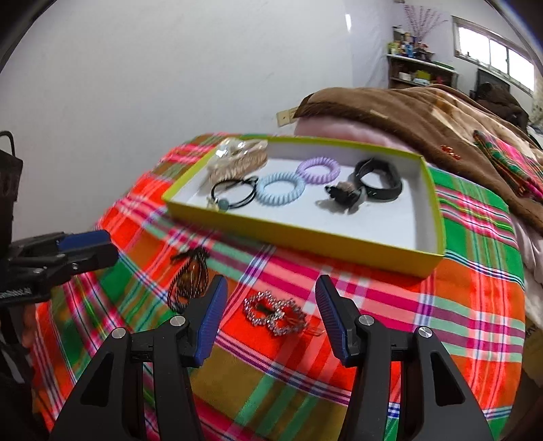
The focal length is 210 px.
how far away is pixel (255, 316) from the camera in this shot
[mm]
~142 millimetres.
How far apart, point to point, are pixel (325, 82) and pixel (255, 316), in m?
~1.482 metres.
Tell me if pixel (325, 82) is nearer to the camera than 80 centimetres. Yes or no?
No.
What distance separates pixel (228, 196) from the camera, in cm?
~24.4 centimetres.
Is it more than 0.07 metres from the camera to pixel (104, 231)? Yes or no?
Yes.
